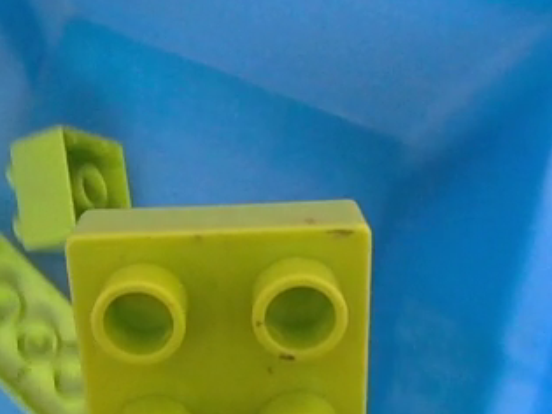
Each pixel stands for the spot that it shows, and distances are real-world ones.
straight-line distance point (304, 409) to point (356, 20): 5.2 inches
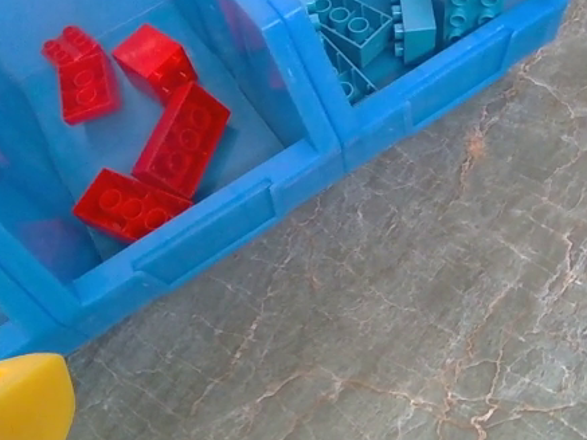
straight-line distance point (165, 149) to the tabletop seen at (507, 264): 7.8 inches
